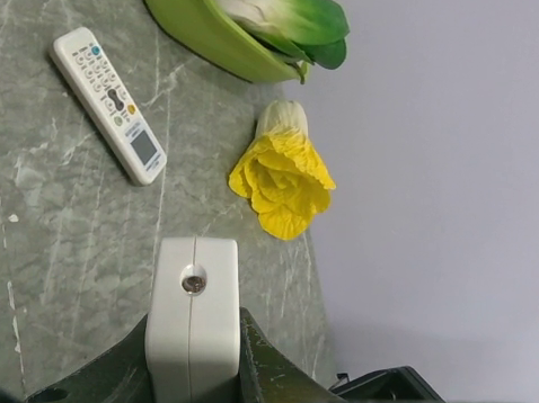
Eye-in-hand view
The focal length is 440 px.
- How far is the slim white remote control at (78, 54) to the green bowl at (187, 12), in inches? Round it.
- About 7 inches apart.
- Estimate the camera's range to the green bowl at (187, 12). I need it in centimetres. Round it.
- Maybe 45 centimetres.
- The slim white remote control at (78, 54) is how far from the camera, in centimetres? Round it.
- It's roughly 34 centimetres from the lens.
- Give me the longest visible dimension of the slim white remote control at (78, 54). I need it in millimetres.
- Estimated 129 millimetres.
